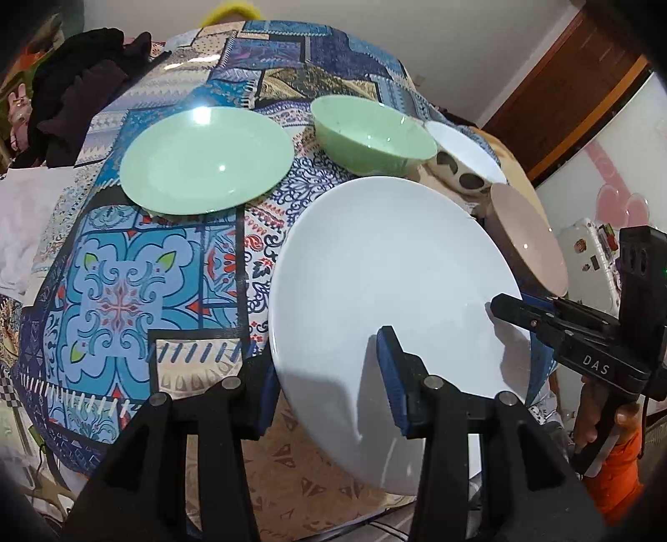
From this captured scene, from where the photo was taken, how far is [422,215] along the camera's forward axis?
0.566ft

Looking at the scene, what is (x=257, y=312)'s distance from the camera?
0.168 m

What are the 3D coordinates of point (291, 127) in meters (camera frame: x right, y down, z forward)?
(-0.050, -0.168, 0.267)

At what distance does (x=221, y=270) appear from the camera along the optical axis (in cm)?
17.6

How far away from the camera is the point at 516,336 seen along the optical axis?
0.158 m

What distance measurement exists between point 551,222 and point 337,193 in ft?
4.692

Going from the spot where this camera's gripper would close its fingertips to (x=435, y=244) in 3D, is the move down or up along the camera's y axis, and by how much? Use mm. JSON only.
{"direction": "up", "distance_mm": 53}

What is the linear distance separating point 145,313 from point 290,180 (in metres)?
0.170

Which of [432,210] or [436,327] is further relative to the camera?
[432,210]

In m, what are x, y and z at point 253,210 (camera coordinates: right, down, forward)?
(-0.068, -0.050, 0.205)

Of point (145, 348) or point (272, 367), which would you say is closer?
point (272, 367)

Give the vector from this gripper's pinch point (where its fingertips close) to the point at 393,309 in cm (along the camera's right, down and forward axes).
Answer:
(3.4, -1.2, 1.3)

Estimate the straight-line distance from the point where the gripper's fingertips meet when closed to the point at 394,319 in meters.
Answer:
0.036

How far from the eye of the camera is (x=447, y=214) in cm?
18.1

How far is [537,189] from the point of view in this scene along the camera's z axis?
1.028m

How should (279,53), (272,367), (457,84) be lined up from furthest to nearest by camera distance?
(457,84), (279,53), (272,367)

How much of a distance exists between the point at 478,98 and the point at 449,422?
246.8cm

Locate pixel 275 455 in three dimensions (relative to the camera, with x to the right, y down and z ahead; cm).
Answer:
(-3.4, 10.8, 11.7)

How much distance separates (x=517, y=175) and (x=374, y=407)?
0.485 meters

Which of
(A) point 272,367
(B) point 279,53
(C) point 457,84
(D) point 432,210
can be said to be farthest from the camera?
(C) point 457,84

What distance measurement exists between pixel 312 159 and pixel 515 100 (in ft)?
7.554

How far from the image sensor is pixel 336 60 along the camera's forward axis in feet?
1.485

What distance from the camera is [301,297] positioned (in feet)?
0.364

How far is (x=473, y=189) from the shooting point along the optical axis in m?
0.290

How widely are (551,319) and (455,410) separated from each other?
122mm

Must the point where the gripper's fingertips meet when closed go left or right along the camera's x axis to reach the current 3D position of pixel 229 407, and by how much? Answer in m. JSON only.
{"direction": "left", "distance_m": 0.031}
